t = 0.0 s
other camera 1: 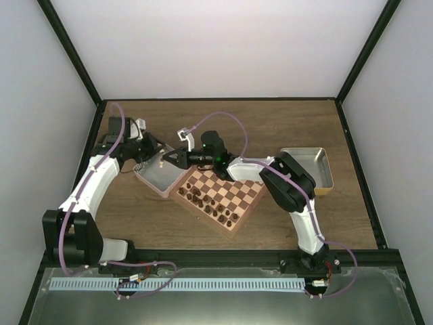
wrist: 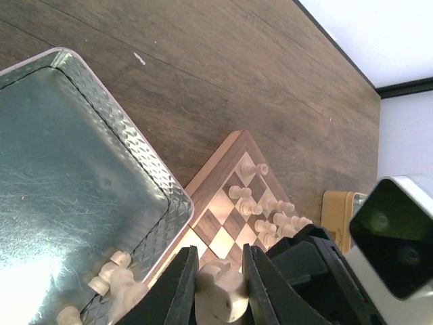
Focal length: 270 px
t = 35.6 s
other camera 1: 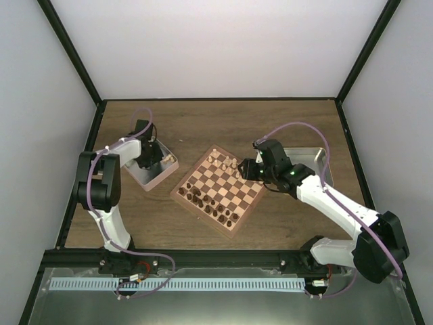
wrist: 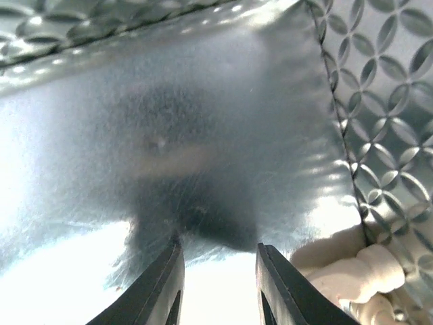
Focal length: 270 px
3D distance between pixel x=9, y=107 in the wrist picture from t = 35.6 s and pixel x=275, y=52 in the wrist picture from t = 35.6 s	4 inches
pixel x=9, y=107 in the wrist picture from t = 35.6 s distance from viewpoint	3 inches
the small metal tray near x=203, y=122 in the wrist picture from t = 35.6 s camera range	4 inches
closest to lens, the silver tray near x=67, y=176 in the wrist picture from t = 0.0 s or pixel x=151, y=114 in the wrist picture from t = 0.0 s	the silver tray near x=67, y=176 in the wrist picture from t = 0.0 s
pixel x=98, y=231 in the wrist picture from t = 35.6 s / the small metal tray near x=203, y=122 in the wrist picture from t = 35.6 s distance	2 inches
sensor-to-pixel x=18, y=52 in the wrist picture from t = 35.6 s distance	3 inches
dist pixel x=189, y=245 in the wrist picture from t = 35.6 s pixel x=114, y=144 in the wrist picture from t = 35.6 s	2 inches
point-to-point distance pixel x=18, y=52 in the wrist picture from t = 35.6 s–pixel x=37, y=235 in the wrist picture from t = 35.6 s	2 inches
